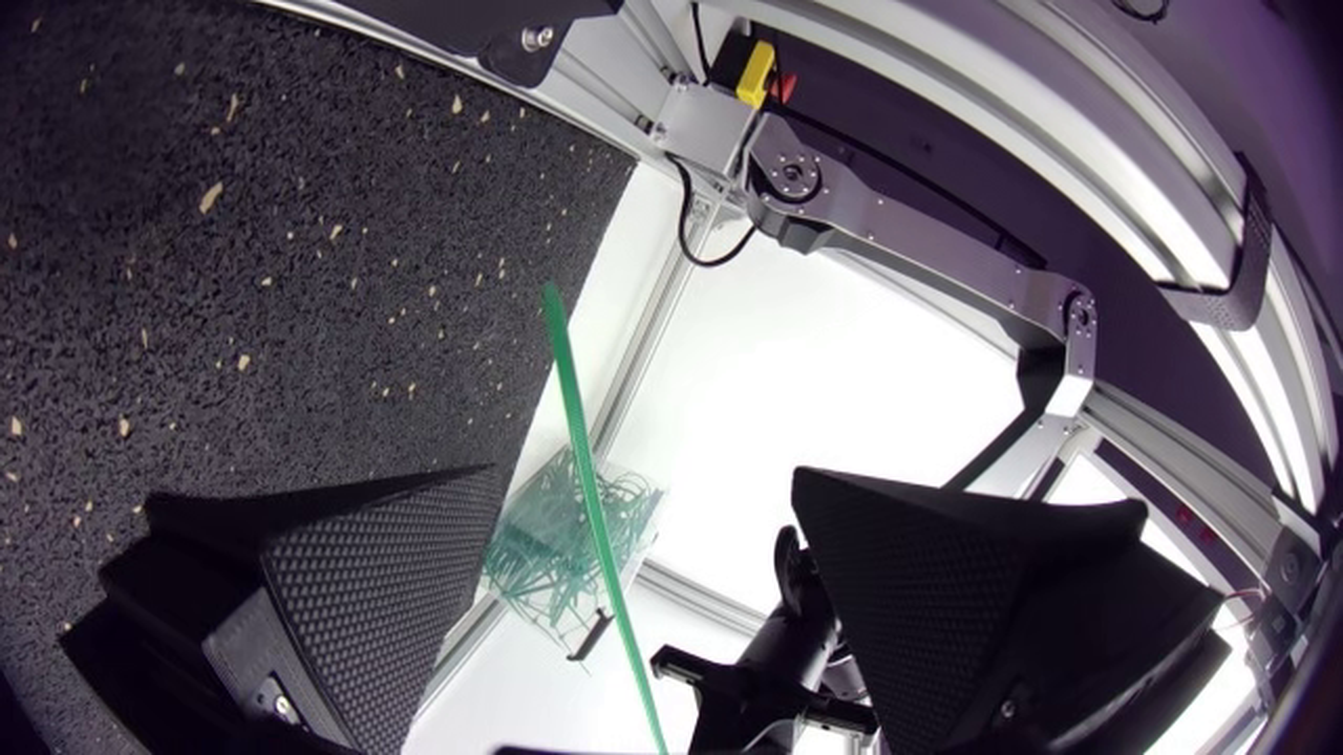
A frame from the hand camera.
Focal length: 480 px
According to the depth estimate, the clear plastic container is 50.4 centimetres from the camera.
